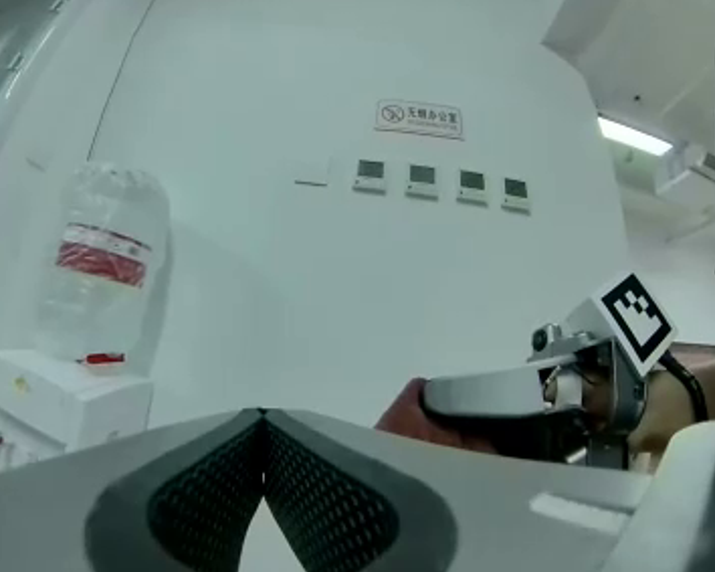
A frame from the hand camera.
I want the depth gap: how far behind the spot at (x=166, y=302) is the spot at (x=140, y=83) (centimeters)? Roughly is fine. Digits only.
11
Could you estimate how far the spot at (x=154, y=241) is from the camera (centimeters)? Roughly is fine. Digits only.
58
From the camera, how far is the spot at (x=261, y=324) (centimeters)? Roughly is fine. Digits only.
71
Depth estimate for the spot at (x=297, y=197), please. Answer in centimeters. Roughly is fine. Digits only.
77
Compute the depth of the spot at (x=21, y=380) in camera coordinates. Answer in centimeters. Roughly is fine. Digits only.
34
